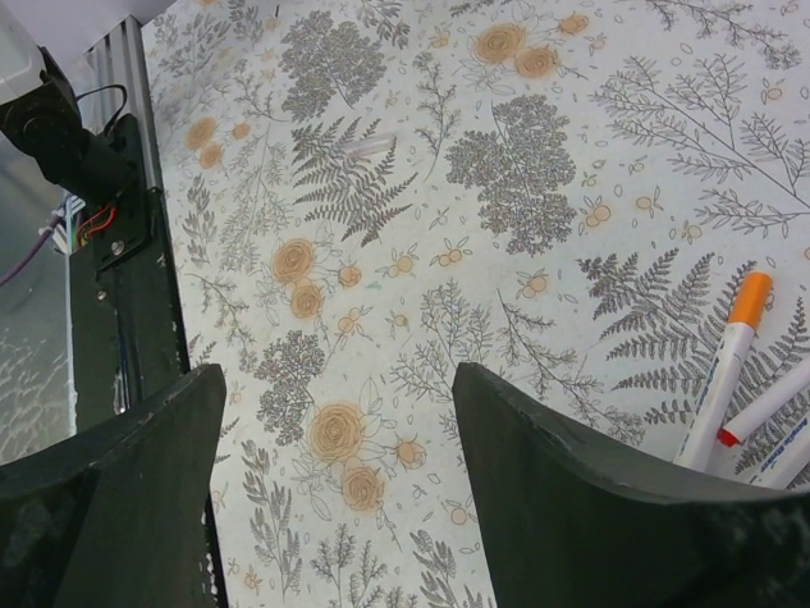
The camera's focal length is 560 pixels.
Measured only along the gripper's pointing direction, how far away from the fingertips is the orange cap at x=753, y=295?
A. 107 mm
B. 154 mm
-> A
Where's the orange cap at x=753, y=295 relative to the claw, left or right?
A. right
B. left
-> A
